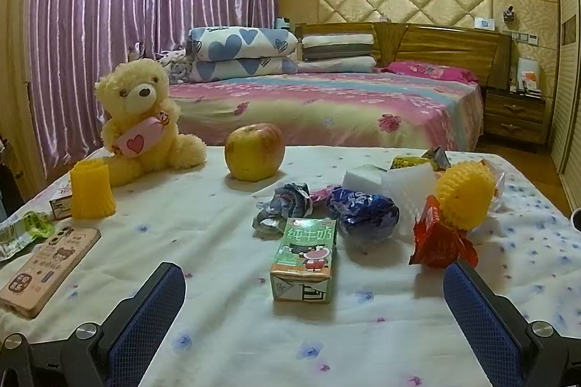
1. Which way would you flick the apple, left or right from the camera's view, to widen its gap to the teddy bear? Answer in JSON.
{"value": "right"}
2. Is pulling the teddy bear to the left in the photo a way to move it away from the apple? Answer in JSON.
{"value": "yes"}
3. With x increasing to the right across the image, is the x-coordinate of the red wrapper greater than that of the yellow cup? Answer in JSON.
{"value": "yes"}
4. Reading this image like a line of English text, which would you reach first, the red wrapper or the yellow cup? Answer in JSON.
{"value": "the yellow cup"}
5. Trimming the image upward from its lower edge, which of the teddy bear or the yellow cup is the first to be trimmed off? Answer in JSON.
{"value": "the yellow cup"}
